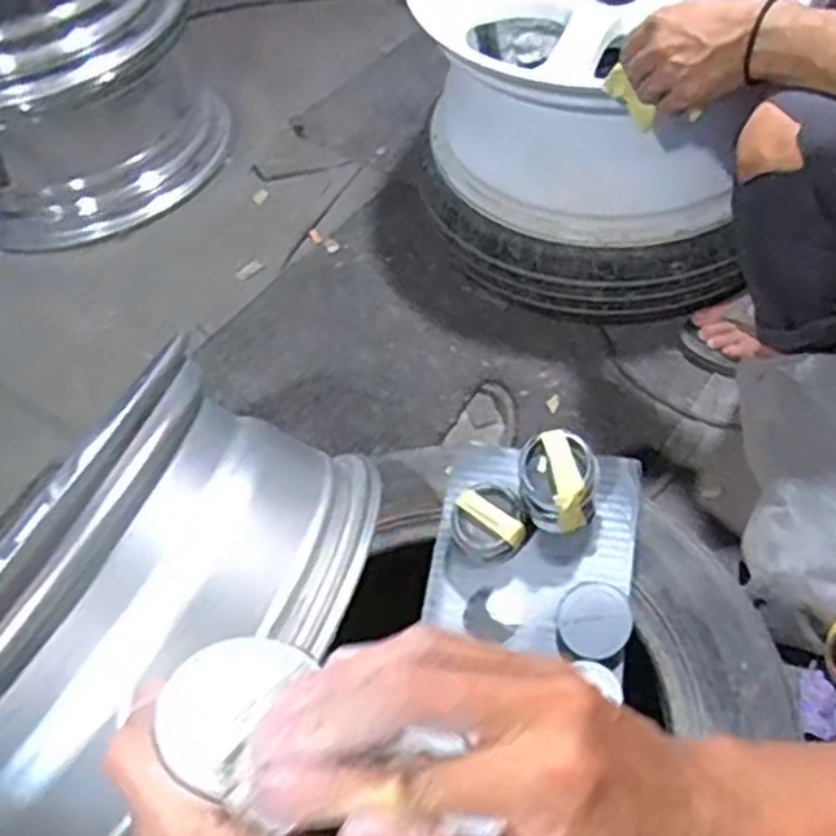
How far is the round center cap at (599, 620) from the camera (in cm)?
70.7
